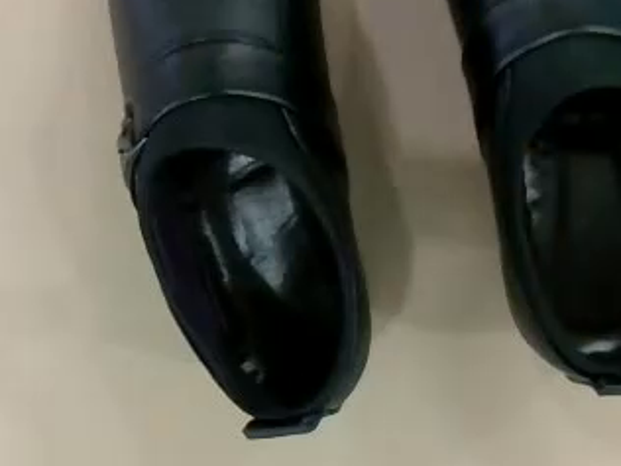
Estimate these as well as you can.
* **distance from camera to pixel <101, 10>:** 305 millimeters
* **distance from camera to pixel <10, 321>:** 357 millimeters
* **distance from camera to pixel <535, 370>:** 328 millimeters
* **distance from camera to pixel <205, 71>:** 220 millimeters
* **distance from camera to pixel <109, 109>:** 318 millimeters
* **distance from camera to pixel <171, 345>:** 349 millimeters
